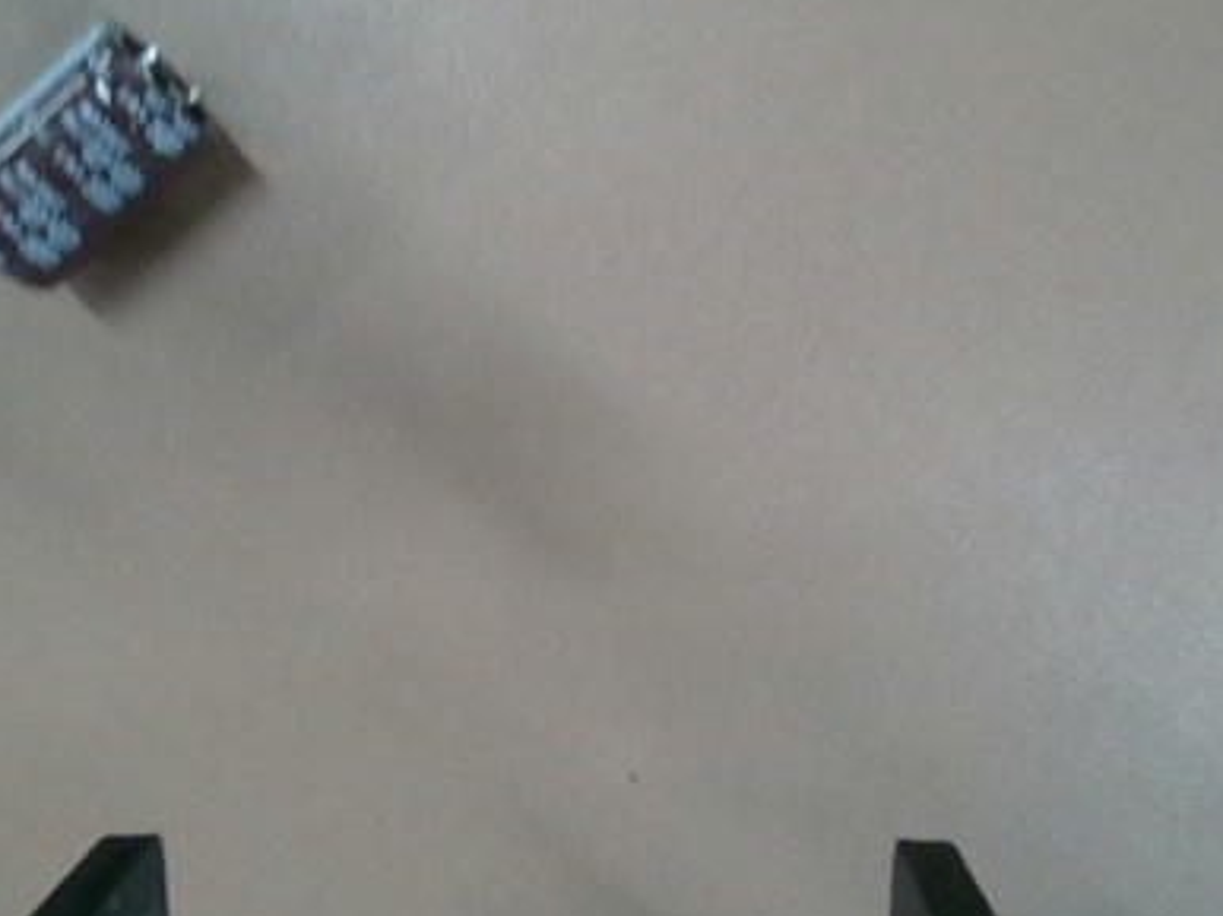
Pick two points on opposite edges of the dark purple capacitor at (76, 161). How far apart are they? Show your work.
Physical size ~ 2.9 cm
Opposite edges: (12, 98), (129, 214)
Size in pixels = sqrt((129 - 12)**2 + (214 - 98)**2) = 165 px
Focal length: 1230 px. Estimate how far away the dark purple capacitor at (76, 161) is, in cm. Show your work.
Depth = focal length * physical size / size in pixels = 1230 * 2.9 / 165 = 21.6 cm
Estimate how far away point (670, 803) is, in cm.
26.1
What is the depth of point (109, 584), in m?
0.262
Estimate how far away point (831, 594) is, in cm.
25.4
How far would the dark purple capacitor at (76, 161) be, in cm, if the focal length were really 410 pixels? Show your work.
Depth = focal length * physical size / size in pixels = 410 * 2.9 / 165 = 7.2 cm
